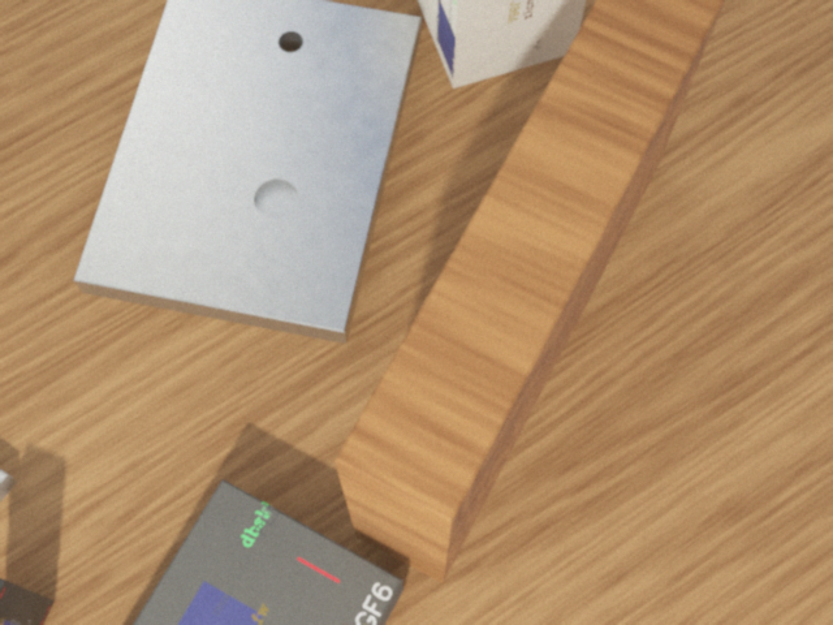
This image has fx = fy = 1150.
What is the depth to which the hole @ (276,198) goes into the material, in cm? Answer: Approximately 0.5 centimetres
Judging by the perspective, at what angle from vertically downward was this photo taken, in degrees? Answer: Approximately 21 deg
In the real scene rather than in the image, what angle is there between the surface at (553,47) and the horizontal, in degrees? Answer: Approximately 90 deg
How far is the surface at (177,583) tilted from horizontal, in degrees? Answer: Approximately 0 deg
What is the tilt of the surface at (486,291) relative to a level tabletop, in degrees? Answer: Approximately 0 deg
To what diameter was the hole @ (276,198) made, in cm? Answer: Approximately 1.8 centimetres
